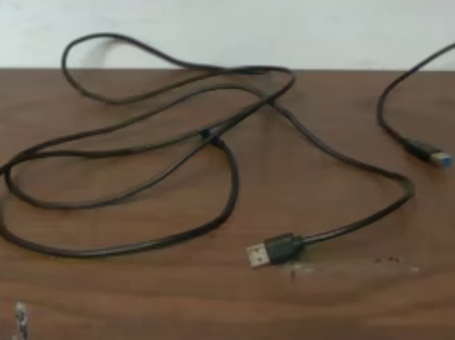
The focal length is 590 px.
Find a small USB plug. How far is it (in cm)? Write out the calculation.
Location: (283, 246)
Edge pixels: (248, 257), (303, 243)
Size in the image = sqrt((303 - 248)**2 + (257 - 243)**2) = 57 px
Physical size ~ 3.5 cm
Distance = focal length * physical size / size in the image = 590 * 3.5 / 57 = 36.2 cm
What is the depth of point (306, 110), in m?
0.540
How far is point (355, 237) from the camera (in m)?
0.386
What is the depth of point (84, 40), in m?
0.596
